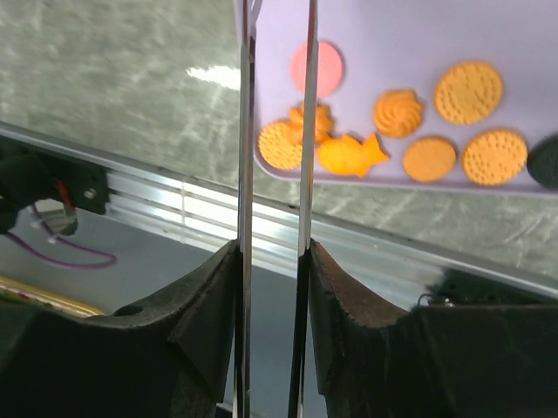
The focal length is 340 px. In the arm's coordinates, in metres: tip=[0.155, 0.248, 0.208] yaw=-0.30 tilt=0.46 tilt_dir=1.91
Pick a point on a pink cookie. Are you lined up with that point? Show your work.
Pink cookie: at (330, 63)
Going straight down, the gripper lands at: (342, 127)
Error right in the image ~ -0.013 m
Error up in the image ~ 0.055 m
Image right, in the arm's axes = (cos(yaw), sin(yaw)) = (cos(-0.30), sin(-0.30)) = (0.955, -0.296)
Image up, in the arm's axes = (-sin(yaw), cos(yaw)) = (0.296, 0.955)
Move = error right * image right + error up * image up = -0.013 * (0.955, -0.296) + 0.055 * (0.296, 0.955) = (0.004, 0.056) m
Target = tip + move = (0.155, 0.248) + (0.004, 0.056) = (0.159, 0.304) m
Distance to move = sqrt(0.004**2 + 0.056**2) = 0.056 m
Lined up (within 0.02 m)? 0.056 >= 0.02, so no
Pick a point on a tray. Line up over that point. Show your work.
Tray: at (396, 43)
Going straight down, the gripper lands at: (342, 127)
Error right in the image ~ 0.038 m
Error up in the image ~ 0.070 m
Image right, in the arm's axes = (cos(yaw), sin(yaw)) = (cos(-0.30), sin(-0.30)) = (0.955, -0.296)
Image up, in the arm's axes = (-sin(yaw), cos(yaw)) = (0.296, 0.955)
Move = error right * image right + error up * image up = 0.038 * (0.955, -0.296) + 0.070 * (0.296, 0.955) = (0.057, 0.056) m
Target = tip + move = (0.155, 0.248) + (0.057, 0.056) = (0.212, 0.304) m
Distance to move = sqrt(0.057**2 + 0.056**2) = 0.080 m
Lined up to begin with (within 0.02 m)? 0.080 >= 0.02, so no
